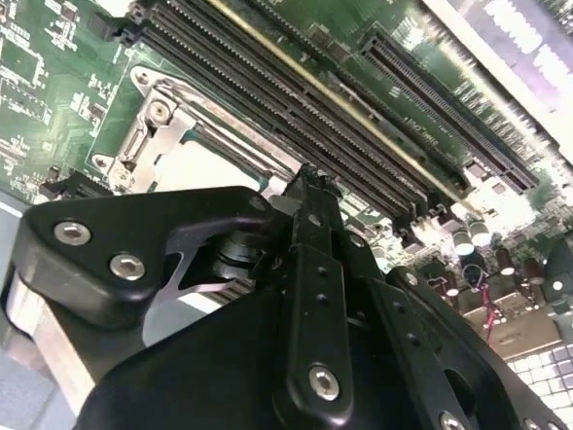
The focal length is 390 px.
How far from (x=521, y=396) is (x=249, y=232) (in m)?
0.074

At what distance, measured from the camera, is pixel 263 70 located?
0.468 feet

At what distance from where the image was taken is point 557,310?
175 mm

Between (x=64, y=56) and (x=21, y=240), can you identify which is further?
(x=64, y=56)

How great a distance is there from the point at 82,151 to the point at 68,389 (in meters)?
0.146

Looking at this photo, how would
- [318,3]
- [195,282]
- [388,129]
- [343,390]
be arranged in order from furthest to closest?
1. [388,129]
2. [318,3]
3. [195,282]
4. [343,390]

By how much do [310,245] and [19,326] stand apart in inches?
2.65

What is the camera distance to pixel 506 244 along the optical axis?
186 millimetres

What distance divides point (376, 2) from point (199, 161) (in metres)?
0.093

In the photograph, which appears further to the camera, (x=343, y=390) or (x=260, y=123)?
(x=260, y=123)

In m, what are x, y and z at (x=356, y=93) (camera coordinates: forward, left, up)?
(0.144, -0.026, 0.045)

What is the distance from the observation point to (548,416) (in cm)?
8.2

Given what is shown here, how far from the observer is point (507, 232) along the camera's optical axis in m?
0.180

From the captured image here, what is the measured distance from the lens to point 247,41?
0.442ft

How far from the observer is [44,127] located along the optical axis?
0.586 ft

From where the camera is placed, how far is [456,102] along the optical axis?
0.449ft

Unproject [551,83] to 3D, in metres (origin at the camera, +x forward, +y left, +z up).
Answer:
(0.068, -0.047, 0.023)

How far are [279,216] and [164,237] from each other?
4.5 centimetres

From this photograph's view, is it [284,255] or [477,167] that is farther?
[477,167]

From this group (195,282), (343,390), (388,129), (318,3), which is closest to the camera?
(343,390)

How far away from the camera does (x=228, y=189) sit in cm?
10.8

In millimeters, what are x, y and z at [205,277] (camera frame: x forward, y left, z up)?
(106, 22, -17)

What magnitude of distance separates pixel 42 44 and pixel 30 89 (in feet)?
0.080
